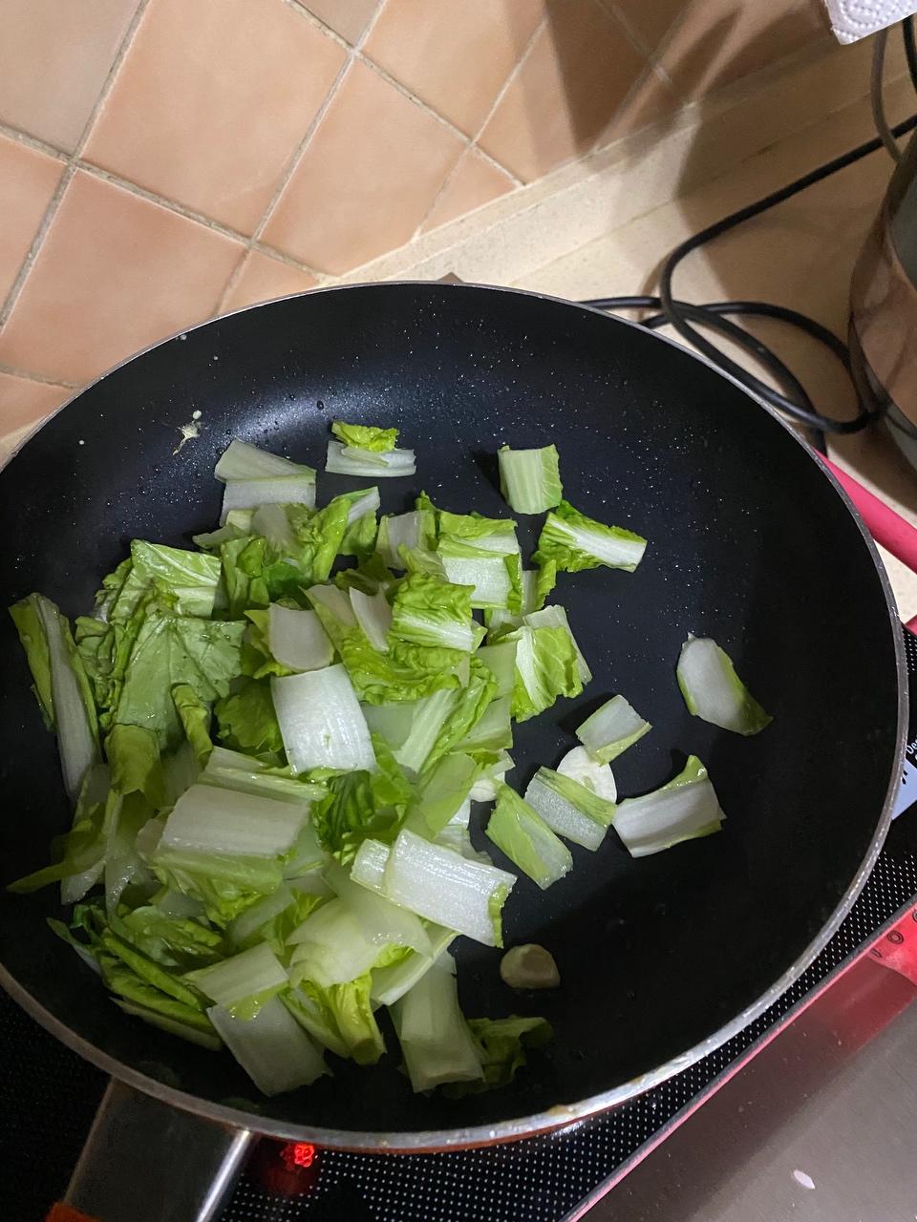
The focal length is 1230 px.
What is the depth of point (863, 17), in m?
0.42
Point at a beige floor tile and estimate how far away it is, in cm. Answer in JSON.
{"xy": [362, 178], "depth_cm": 53.2}
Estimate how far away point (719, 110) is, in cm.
61.4
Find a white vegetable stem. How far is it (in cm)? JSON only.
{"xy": [66, 705], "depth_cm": 45.7}
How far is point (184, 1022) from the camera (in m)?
0.41
